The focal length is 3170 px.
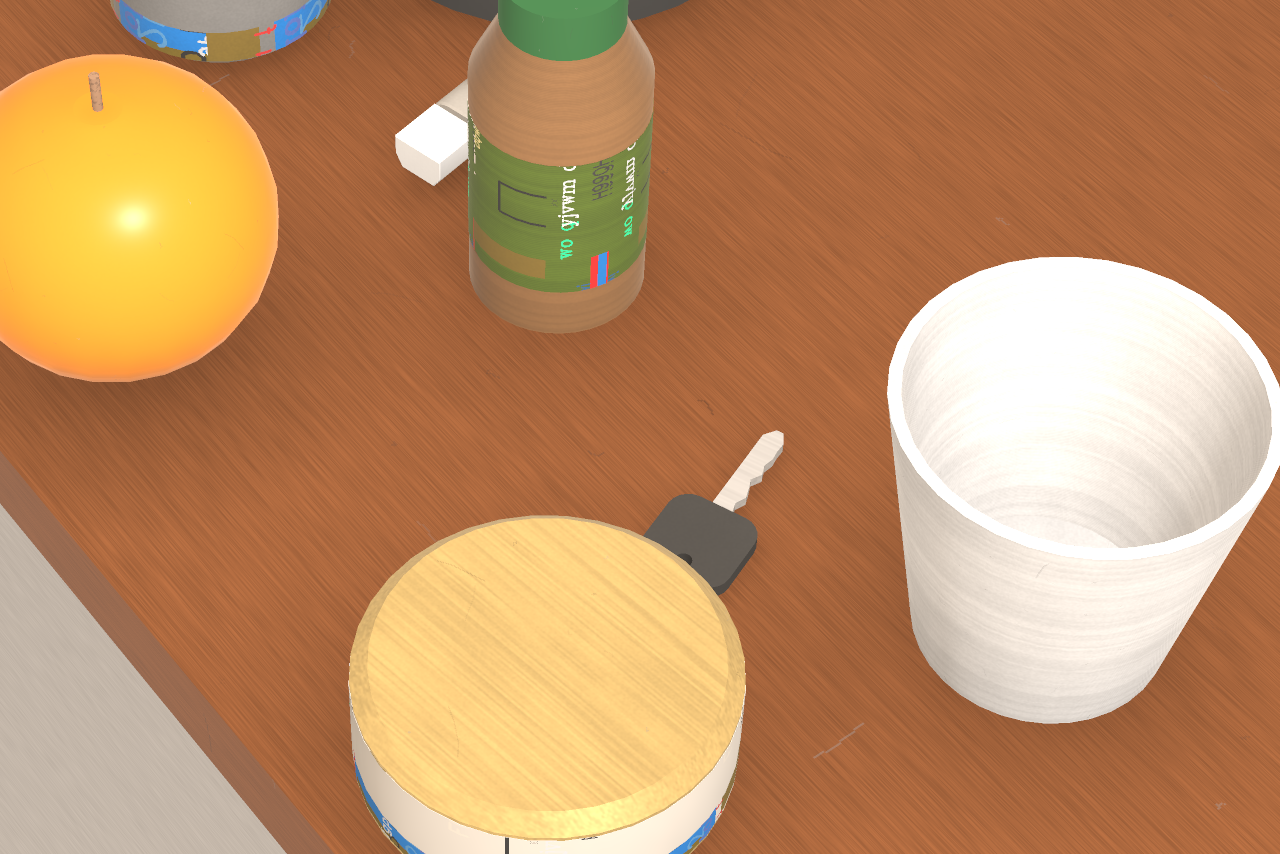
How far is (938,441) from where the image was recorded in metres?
0.713

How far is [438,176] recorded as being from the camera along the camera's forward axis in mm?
806

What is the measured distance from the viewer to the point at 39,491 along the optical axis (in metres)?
0.746

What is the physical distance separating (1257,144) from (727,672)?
0.819 ft

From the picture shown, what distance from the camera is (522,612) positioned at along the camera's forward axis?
2.241 ft

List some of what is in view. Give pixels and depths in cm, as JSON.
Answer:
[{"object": "bottle", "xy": [559, 162], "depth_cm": 73.7}, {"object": "key", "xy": [716, 522], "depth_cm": 74.1}]

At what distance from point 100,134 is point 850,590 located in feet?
0.660

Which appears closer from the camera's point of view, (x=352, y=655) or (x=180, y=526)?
(x=352, y=655)

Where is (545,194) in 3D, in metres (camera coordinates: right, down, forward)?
(-0.022, -0.055, 0.745)

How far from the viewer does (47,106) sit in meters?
0.726

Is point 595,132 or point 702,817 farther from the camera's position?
point 595,132

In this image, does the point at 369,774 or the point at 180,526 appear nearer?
the point at 369,774

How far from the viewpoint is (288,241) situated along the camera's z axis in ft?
2.622

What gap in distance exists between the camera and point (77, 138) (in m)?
0.719

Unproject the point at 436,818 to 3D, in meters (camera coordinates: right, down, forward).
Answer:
(-0.042, 0.081, 0.657)

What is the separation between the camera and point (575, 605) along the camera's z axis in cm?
68.5

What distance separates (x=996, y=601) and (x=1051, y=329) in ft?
0.236

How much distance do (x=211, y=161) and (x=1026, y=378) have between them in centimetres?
19.3
